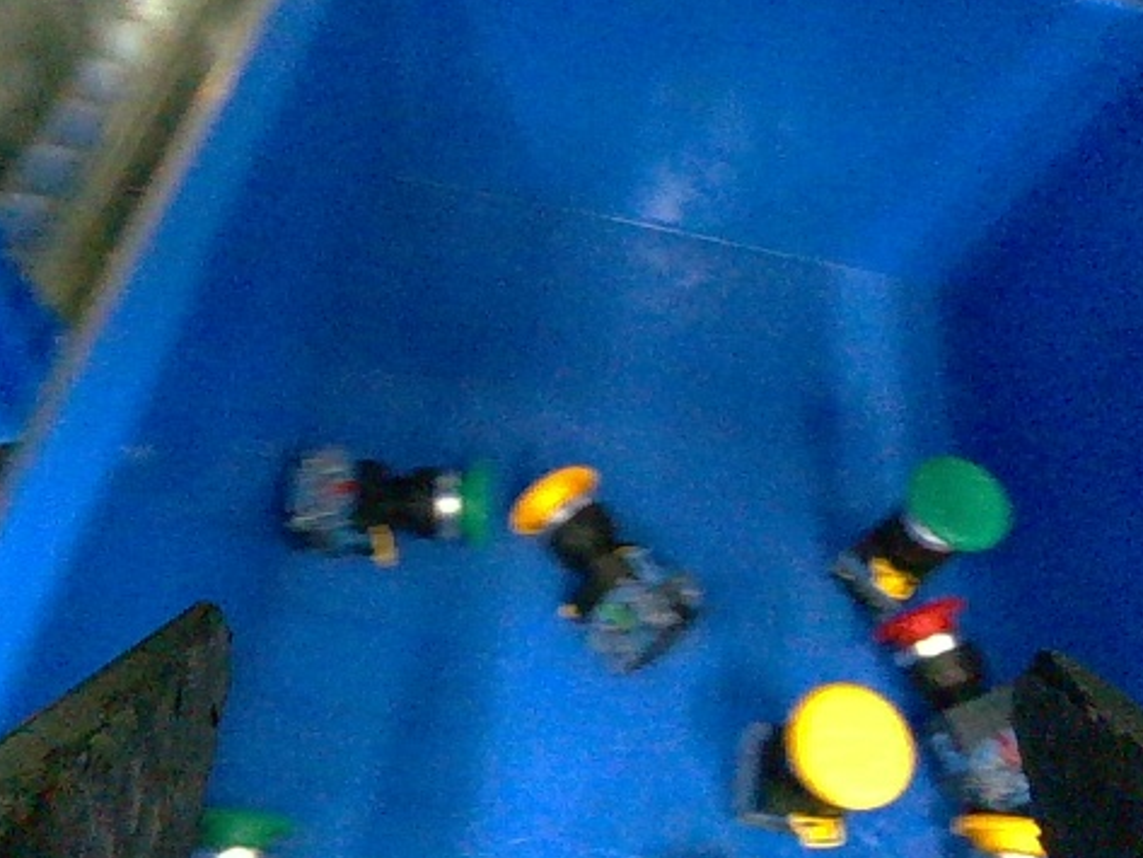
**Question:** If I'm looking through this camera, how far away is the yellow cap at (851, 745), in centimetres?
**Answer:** Somewhere near 30 cm.

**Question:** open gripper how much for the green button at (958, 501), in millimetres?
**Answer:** I'd put it at 39 mm.

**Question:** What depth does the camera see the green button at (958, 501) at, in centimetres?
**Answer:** Close to 36 cm.

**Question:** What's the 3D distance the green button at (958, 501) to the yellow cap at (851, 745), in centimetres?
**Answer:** 11 cm or so.

